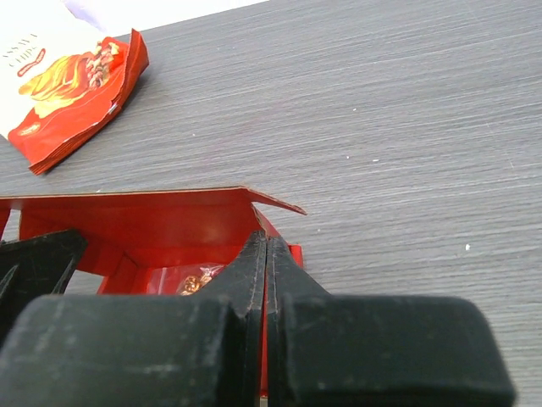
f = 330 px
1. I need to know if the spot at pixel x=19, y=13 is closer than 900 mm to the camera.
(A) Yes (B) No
(A)
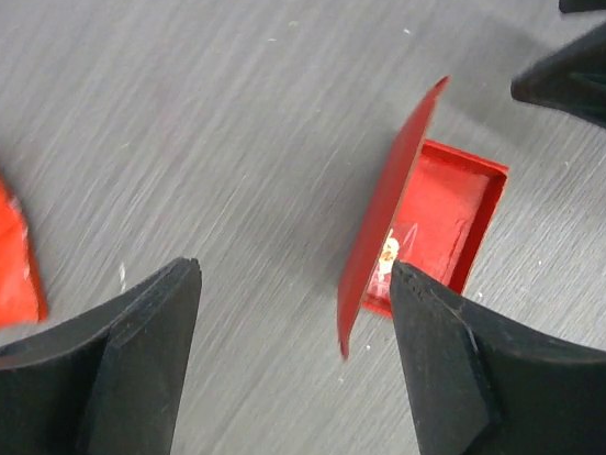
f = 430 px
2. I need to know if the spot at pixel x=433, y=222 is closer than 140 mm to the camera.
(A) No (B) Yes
(A)
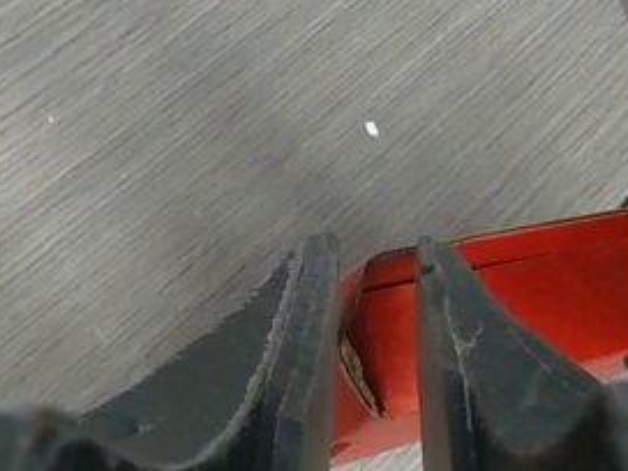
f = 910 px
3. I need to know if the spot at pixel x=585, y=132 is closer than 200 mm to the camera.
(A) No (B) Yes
(A)
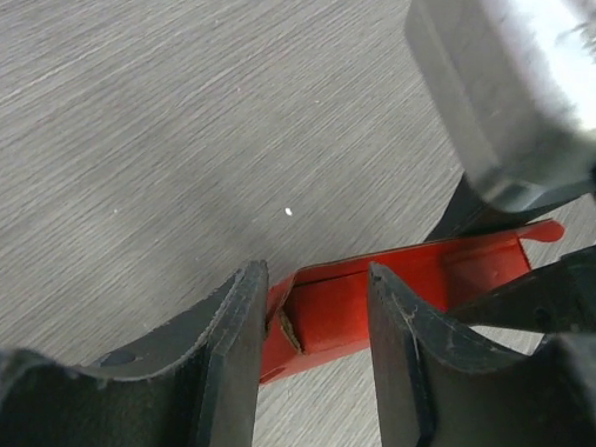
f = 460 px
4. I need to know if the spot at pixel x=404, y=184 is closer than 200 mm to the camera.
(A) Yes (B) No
(B)
